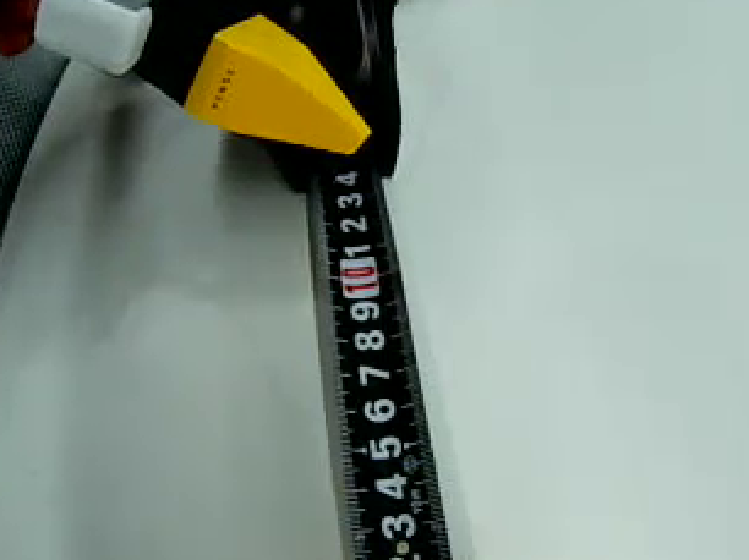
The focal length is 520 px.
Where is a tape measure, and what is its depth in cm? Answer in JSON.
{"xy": [390, 490], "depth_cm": 11.7}
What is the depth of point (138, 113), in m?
0.202
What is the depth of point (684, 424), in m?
0.142
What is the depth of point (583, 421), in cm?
14.5
